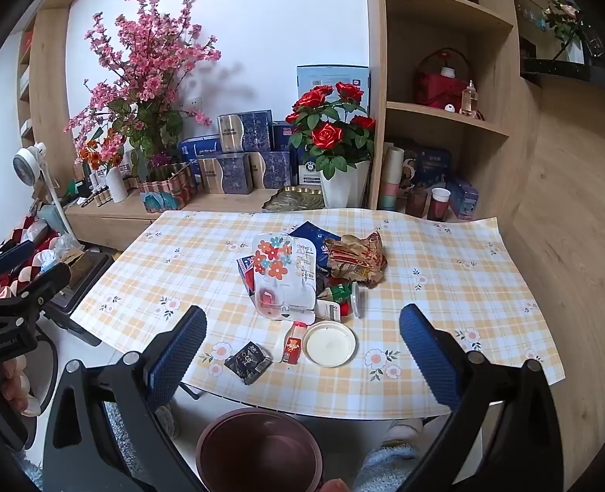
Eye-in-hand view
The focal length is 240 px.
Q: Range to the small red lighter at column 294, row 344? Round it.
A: 15 inches
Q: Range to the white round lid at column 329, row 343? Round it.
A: 16 inches
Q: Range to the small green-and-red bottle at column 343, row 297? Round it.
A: 16 inches
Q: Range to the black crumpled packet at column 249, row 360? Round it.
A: 14 inches
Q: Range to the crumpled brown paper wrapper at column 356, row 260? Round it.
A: 18 inches
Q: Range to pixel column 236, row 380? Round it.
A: 13 inches
